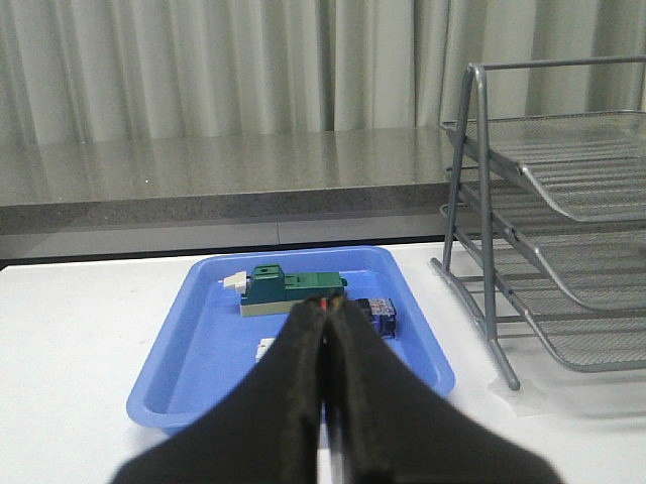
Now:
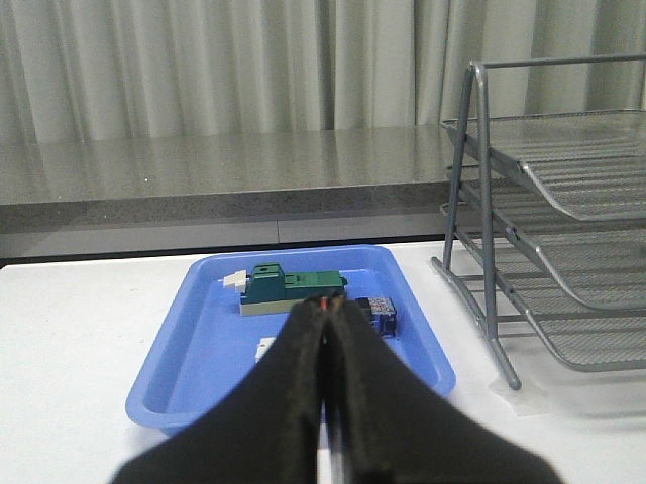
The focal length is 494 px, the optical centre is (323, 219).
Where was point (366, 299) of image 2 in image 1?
[366, 300]
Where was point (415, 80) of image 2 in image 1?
[415, 81]
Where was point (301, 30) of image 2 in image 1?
[301, 32]
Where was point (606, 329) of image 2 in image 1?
[605, 329]
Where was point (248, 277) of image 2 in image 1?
[249, 278]
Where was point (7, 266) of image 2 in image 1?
[7, 267]
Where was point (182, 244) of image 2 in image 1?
[182, 245]
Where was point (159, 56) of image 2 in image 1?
[160, 58]
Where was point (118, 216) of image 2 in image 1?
[119, 217]
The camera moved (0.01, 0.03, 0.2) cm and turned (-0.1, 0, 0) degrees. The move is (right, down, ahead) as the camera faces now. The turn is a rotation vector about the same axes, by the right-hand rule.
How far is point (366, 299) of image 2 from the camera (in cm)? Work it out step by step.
In image 1: (366, 300)
Lens distortion: small
With the camera's turn undone = (366, 300) rotated by (0.1, 0, 0) degrees = (366, 299)
Shift in x = 366 - 366 = 0 px, too small to triangulate
Estimated depth ≈ 52.3 cm
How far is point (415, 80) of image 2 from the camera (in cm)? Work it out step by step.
In image 1: (415, 81)
Lens distortion: small
With the camera's turn undone = (415, 81) rotated by (0.1, 0, 0) degrees = (415, 80)
Shift in x = 415 - 415 = 0 px, too small to triangulate
Estimated depth ≈ 125.7 cm
